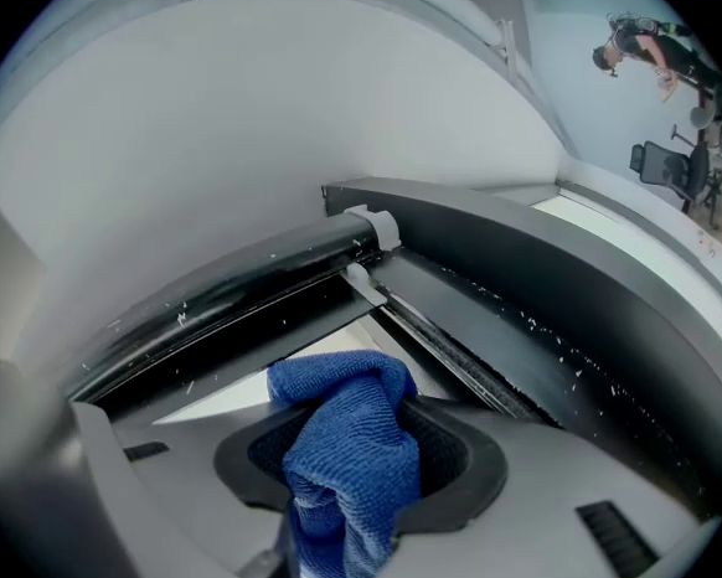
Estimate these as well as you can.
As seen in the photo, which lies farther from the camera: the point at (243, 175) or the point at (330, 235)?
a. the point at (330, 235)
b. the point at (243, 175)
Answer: b
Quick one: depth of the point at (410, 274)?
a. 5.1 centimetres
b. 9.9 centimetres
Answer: b
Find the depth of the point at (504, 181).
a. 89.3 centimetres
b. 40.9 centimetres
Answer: b
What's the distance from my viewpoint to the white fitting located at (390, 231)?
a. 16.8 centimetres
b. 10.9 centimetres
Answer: b
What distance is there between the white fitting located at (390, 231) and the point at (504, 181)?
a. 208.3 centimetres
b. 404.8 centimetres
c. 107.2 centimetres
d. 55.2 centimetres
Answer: d
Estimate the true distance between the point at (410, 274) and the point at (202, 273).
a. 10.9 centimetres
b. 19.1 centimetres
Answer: a
